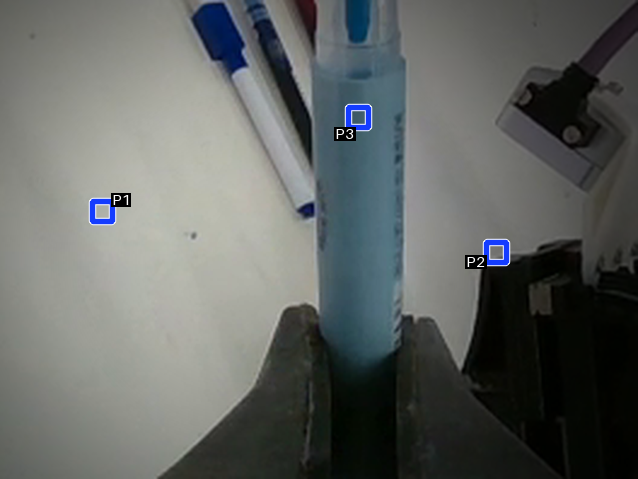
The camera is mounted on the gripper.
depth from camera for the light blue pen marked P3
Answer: 10.6 cm
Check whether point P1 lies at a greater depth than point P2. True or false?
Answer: false
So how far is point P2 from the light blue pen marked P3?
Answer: 36.3 cm
